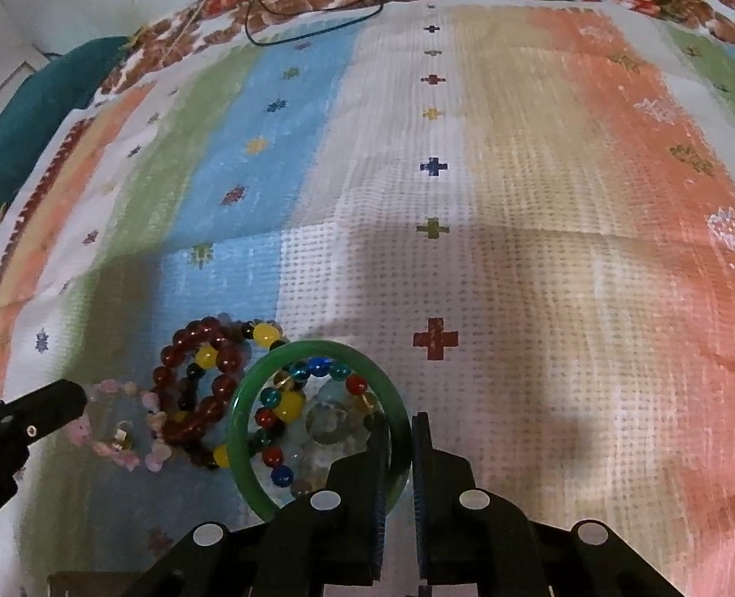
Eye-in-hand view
the point at (x=211, y=167) further than 480 millimeters from cam
1. No
2. Yes
1
Estimate how far from the lens the point at (x=270, y=319) is.
1. 195 millimeters
2. 378 millimeters
3. 52 millimeters
4. 101 millimeters
1
How far off is the point at (x=521, y=199) from whoever took this picture?
1. 921 millimeters
2. 194 millimeters
3. 423 millimeters
2
Which is nearer in depth, the point at (x=176, y=528) or the point at (x=593, y=504)?
1. the point at (x=593, y=504)
2. the point at (x=176, y=528)
1
Where along the depth axis is the point at (x=474, y=338), counting from the camera?
1. 93 millimeters
2. 163 millimeters
2
What depth would a depth sensor at the camera report for the point at (x=535, y=456)?
1. 526 millimeters
2. 1047 millimeters
3. 265 millimeters
4. 133 millimeters
4
